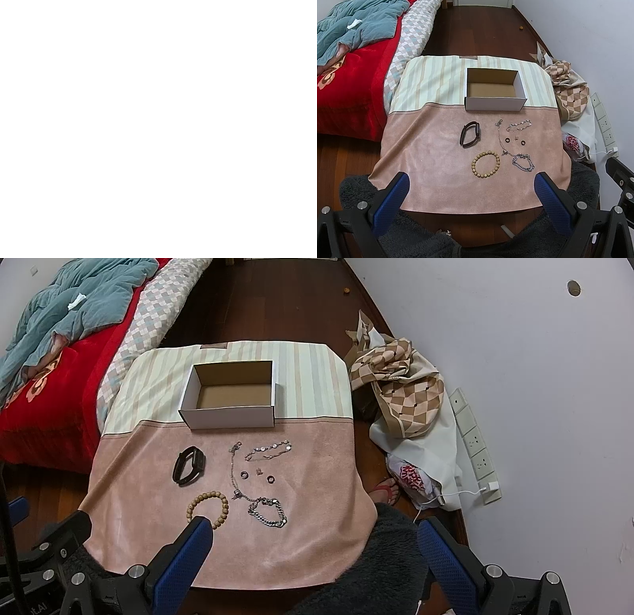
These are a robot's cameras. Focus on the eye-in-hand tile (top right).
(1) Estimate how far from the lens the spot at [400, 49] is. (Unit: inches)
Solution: Approximately 22.3in.
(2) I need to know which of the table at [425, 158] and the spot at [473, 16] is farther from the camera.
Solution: The spot at [473, 16] is the farther one.
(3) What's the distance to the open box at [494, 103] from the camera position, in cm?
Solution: 44.8cm.
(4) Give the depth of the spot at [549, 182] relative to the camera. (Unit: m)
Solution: The depth is 0.093m.
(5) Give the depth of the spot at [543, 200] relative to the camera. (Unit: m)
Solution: Close to 0.095m.
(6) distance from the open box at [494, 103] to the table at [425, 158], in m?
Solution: 0.257m
